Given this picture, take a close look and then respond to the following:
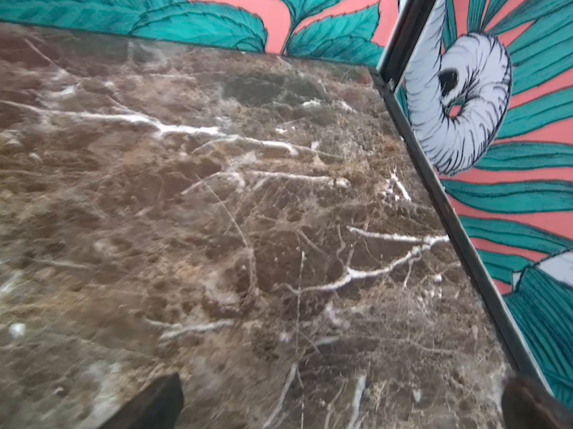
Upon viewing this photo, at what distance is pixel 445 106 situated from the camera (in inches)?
16.82

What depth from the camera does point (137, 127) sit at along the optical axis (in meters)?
0.347

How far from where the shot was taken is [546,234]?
0.291 m

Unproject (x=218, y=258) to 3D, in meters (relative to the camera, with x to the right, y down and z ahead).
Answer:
(-0.052, 0.034, 0.279)

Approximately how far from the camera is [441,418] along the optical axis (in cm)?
23.1

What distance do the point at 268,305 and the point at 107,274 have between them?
118 mm

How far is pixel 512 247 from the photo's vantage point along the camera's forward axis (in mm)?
332

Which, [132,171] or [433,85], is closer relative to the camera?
[132,171]

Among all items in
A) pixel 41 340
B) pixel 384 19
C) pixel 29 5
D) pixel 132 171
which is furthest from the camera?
pixel 384 19

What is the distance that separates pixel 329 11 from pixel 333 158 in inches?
9.41

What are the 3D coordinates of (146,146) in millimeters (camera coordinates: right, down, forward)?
(-129, -60, 334)

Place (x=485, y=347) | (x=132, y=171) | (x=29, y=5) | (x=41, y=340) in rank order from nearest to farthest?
(x=41, y=340) < (x=485, y=347) < (x=132, y=171) < (x=29, y=5)

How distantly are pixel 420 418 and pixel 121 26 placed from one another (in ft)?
1.734

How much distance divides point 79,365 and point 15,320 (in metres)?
0.051

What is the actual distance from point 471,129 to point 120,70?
420 millimetres

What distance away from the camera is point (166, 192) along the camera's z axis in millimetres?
309

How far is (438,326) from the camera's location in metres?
0.271

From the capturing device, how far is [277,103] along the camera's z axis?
40.2 cm

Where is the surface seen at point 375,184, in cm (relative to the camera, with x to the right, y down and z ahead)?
(10.3, -3.2, 35.4)

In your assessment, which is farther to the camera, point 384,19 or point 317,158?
point 384,19

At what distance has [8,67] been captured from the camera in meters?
0.364

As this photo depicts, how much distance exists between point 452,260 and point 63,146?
378 millimetres
